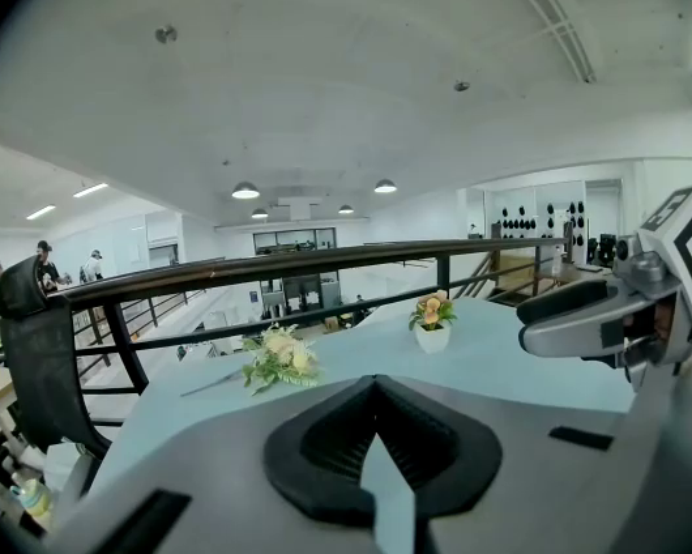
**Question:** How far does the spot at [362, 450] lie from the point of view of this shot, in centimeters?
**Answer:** approx. 7.8 centimeters

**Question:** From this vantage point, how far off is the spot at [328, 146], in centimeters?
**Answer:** approx. 386.9 centimeters

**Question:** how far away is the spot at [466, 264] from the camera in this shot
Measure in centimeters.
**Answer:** approx. 310.1 centimeters

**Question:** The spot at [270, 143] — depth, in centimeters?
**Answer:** approx. 340.0 centimeters

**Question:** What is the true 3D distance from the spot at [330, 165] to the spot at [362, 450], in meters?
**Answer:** approx. 5.429 meters

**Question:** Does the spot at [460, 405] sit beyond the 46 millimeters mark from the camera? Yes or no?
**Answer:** yes

